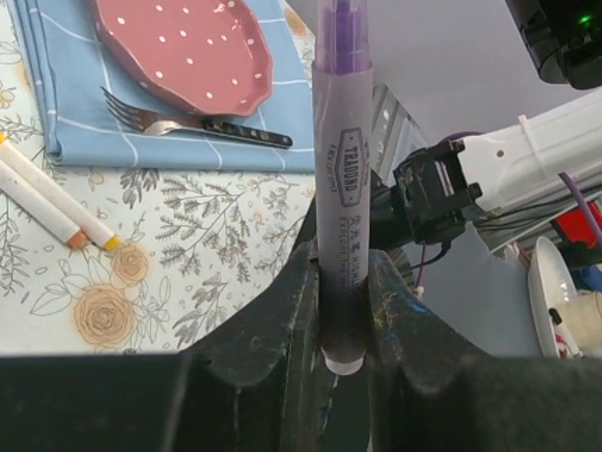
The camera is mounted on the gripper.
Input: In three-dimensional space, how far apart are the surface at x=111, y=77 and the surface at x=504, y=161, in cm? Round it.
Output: around 34 centimetres
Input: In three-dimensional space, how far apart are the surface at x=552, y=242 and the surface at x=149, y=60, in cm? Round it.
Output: around 81 centimetres
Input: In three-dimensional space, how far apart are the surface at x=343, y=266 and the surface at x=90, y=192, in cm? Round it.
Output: around 31 centimetres
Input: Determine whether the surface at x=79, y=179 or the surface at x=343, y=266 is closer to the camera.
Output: the surface at x=343, y=266
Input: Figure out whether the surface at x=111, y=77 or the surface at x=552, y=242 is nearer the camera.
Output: the surface at x=111, y=77
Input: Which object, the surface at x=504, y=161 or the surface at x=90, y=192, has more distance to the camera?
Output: the surface at x=504, y=161
